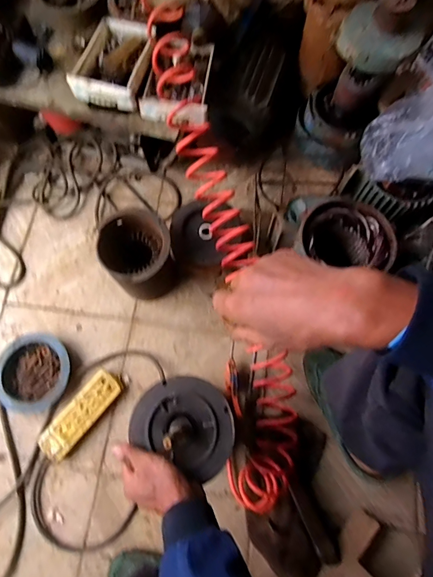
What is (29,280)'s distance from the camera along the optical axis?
0.86 m

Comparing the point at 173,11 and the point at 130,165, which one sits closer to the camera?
the point at 173,11

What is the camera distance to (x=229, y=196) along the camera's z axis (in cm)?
70.3

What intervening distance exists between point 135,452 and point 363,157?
2.213 ft

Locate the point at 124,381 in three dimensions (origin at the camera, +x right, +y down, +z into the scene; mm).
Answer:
(-198, 199, 794)

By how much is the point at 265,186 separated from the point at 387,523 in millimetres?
760

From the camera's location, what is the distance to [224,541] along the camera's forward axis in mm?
421

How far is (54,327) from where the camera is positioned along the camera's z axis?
2.724ft

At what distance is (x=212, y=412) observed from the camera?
0.54 m

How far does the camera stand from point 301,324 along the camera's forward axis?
28.5 centimetres

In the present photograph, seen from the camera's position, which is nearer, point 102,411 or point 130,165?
point 102,411

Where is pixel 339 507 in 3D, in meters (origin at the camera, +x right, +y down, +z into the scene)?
(0.233, 0.416, 0.728)

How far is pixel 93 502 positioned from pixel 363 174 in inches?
33.49

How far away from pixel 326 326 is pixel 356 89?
0.70 meters

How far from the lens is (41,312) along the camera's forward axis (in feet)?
2.76

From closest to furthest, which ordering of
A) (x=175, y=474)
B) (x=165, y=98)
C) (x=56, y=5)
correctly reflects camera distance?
1. (x=175, y=474)
2. (x=165, y=98)
3. (x=56, y=5)

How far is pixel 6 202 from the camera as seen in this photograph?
0.91 m

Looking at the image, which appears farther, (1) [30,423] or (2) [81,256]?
(2) [81,256]

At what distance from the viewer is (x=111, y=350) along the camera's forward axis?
81.1cm

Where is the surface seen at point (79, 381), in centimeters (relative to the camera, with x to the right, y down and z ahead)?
(-29.4, 19.8, 78.7)

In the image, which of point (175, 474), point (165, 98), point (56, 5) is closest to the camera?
point (175, 474)

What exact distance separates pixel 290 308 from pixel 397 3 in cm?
63.3

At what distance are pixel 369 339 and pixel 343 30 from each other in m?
0.65
